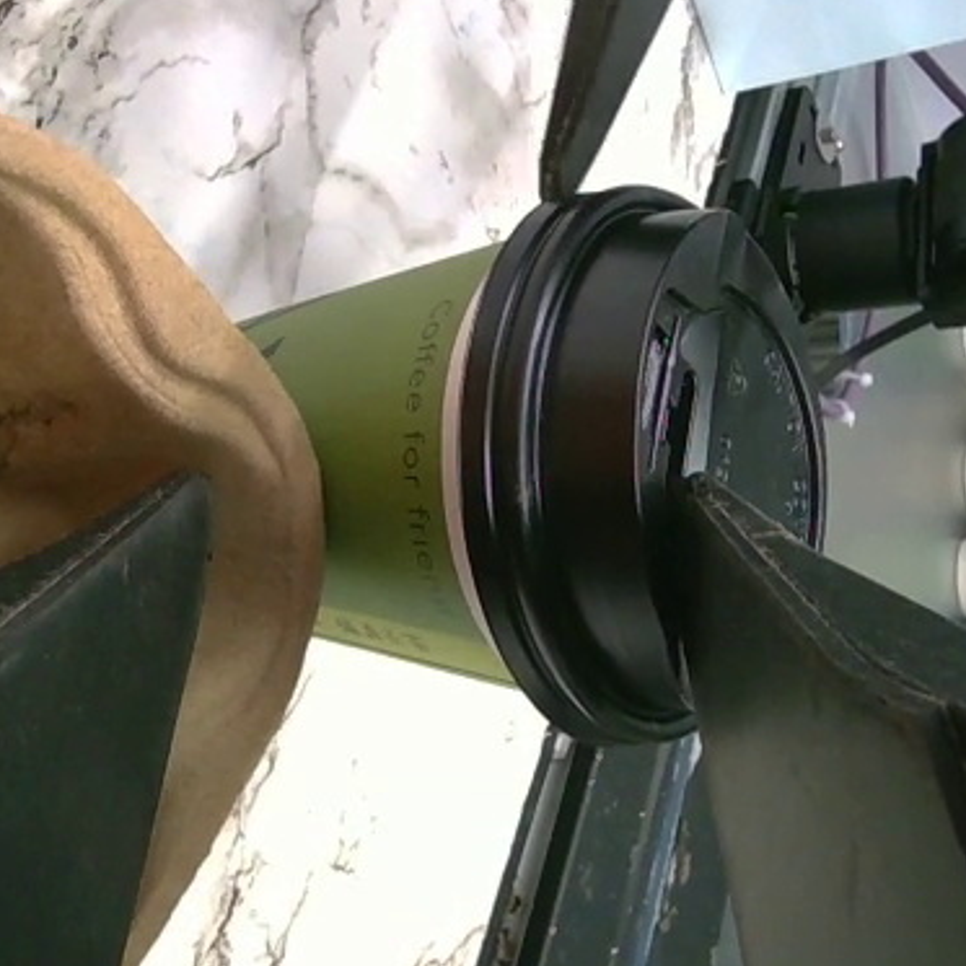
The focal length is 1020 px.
Query: Estimate the left/right move needed to align the gripper with the black lid @ x=635, y=350. Use centimetres. Round it.
Result: Right: 3 centimetres.
